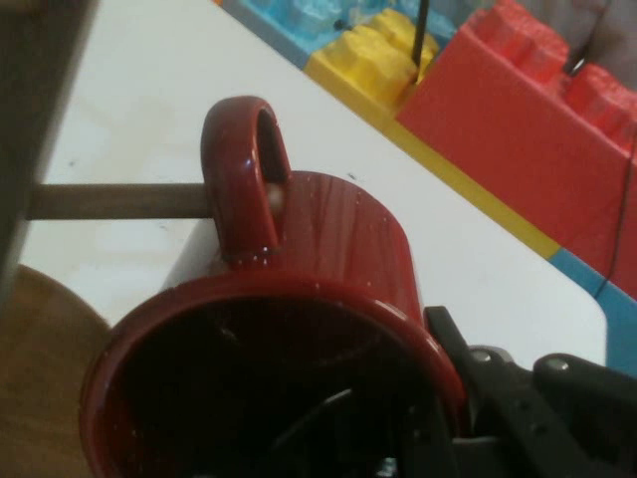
[request] how far is the spot at (x=91, y=226) from the spot at (x=438, y=209) in real life
Use cm. Leave out the unit.
[reply] 31.6
[request] The spot at (x=23, y=272) and the spot at (x=221, y=39): distance? Use cm. Leave out the unit.
[reply] 35.2
[request] So how far away from us is the spot at (x=91, y=226) in this picture? Use cm. Leave out the unit.
[reply] 34.5
[request] Camera distance of the spot at (x=158, y=220)? Use cm. Leave out the unit.
[reply] 37.3
